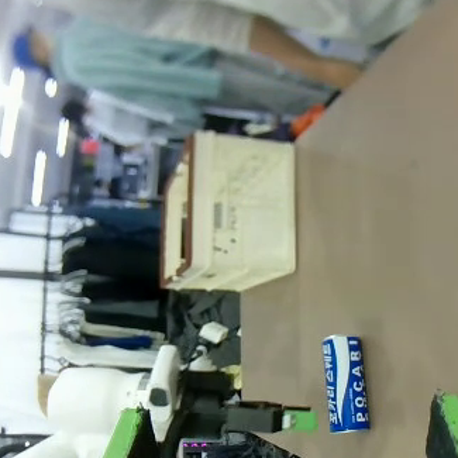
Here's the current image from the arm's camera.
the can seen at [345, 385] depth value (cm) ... 66.4
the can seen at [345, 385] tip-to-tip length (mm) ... 130
